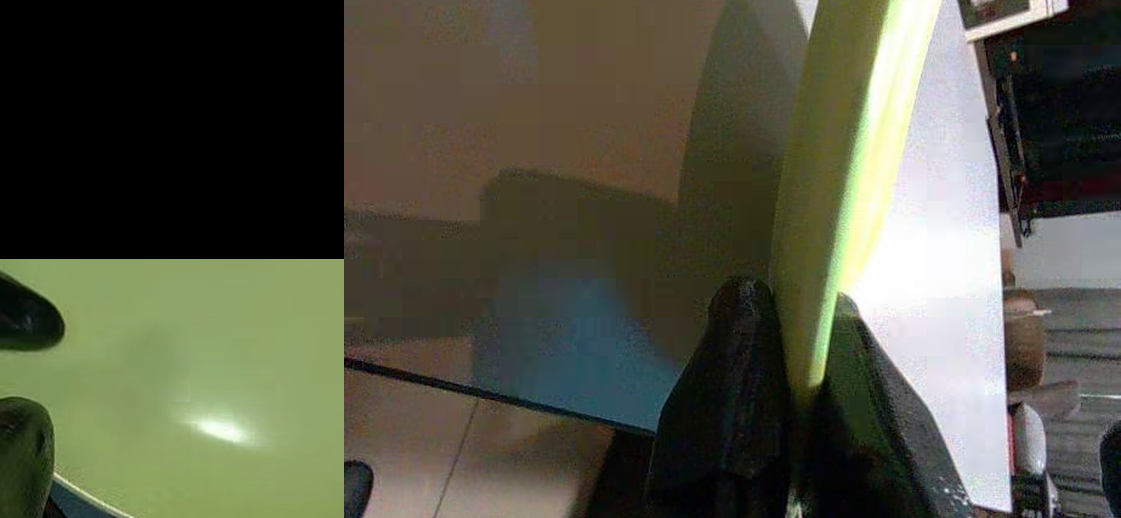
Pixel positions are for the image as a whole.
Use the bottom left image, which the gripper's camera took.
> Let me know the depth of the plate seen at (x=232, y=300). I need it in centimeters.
Depth: 24.3 centimeters.
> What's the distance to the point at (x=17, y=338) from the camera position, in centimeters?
It's 20.5 centimeters away.
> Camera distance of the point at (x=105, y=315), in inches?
Looks like 9.1 inches.
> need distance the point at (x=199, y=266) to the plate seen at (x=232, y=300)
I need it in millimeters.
Straight line: 22 millimeters.
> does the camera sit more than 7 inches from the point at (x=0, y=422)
No
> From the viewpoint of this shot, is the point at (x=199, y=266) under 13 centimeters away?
No
